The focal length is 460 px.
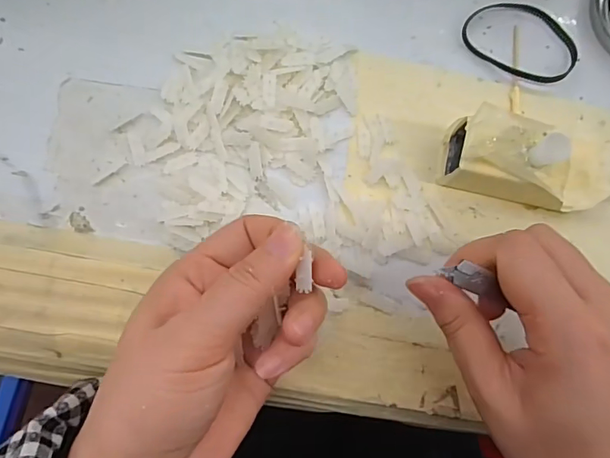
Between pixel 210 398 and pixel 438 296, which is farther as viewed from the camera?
pixel 438 296

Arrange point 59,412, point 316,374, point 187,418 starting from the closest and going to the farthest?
1. point 187,418
2. point 59,412
3. point 316,374

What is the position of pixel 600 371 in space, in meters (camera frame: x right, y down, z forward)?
(0.104, 0.050, 0.160)

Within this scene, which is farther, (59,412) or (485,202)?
(485,202)

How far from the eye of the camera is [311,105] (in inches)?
9.95

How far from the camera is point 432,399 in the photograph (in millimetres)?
241

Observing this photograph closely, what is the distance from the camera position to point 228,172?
250 millimetres

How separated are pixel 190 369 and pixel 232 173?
0.123 m

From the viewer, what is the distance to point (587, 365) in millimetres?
161

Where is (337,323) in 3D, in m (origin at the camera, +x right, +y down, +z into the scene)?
(0.018, 0.051, 0.244)

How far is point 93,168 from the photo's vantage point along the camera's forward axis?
25.0 centimetres

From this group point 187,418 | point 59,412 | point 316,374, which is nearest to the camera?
point 187,418

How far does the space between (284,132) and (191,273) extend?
0.324 feet

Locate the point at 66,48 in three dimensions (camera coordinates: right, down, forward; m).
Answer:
(-0.135, -0.102, 0.260)

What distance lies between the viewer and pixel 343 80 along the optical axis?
0.864 ft

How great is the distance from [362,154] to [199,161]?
91 millimetres

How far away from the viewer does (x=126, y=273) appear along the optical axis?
0.778 feet

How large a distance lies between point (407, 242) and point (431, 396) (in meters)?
0.083

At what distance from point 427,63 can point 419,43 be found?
0.014 metres

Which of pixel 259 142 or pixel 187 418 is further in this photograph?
pixel 259 142

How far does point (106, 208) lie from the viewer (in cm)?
24.9

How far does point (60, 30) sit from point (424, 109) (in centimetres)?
21.4

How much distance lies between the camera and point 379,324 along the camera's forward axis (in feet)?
0.809
